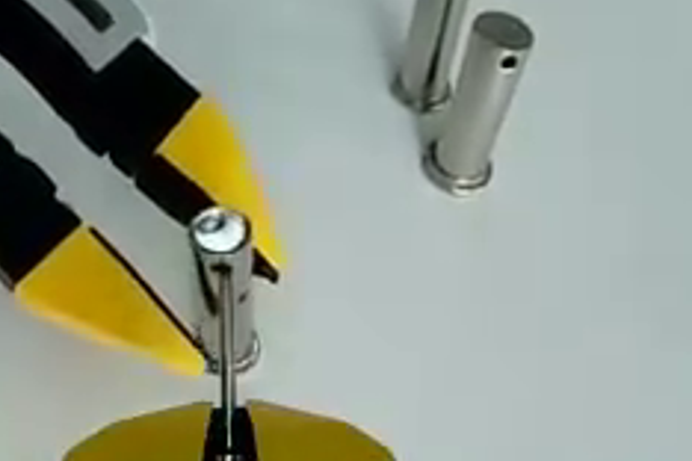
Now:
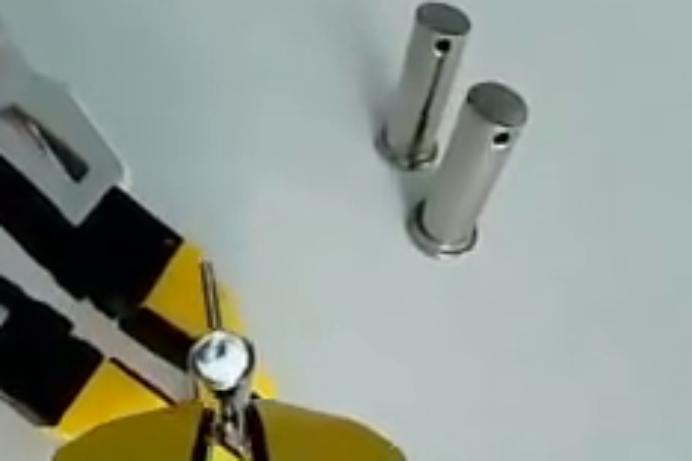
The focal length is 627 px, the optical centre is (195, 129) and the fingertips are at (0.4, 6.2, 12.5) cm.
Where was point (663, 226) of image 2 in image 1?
[673, 168]
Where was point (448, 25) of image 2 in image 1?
out of view
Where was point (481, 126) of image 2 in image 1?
[489, 52]
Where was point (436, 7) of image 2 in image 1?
out of view
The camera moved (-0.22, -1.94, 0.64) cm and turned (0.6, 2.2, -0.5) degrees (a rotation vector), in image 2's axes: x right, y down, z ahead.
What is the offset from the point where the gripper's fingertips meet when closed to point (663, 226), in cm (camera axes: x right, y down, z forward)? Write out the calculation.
Same point in image 1: (673, 168)
Lens distortion: too large to triangulate
Estimated depth ≈ 20.7 cm
Right of the camera ≈ 19.6 cm
Down from the camera ≈ 4.1 cm
Offset = (right, down, depth) - fingertips = (19.6, 4.1, 20.7) - (0.4, 6.2, 12.5) = (19.2, -2.1, 8.2) cm
Between the fingers? no
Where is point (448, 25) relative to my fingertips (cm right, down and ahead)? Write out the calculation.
Same point in image 1: out of view, so can't triangulate
Estimated depth ≈ 19.5 cm
Right of the camera ≈ 8.4 cm
Down from the camera ≈ -3.5 cm
Offset = (right, down, depth) - fingertips = (8.4, -3.5, 19.5) - (0.4, 6.2, 12.5) = (8.0, -9.7, 7.0) cm
Between the fingers? no
